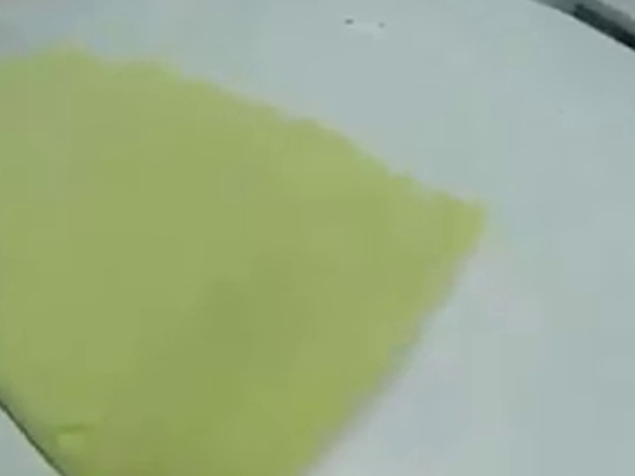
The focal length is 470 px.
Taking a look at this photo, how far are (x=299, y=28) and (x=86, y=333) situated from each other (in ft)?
1.202

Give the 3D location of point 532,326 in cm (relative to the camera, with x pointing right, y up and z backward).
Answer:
(10.4, -3.9, -20.7)

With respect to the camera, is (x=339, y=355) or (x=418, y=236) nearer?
(x=339, y=355)

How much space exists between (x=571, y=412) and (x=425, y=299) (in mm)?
85

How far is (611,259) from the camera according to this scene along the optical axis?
256 millimetres

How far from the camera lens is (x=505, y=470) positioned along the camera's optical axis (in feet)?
0.508

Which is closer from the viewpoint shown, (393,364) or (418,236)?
(393,364)

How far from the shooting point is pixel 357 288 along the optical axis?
0.202 m

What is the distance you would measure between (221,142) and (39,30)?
0.306 meters

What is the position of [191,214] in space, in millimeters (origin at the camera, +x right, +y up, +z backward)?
(-60, 12, -223)

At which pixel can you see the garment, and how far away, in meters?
[164, 268], 0.197 meters

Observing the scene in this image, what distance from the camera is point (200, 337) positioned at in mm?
176

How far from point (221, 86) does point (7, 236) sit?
0.183 metres

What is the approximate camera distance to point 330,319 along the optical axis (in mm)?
189

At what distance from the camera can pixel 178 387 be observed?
0.159 m

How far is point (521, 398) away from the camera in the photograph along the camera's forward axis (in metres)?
0.179

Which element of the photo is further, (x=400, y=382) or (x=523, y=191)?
(x=523, y=191)

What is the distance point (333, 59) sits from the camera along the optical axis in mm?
380
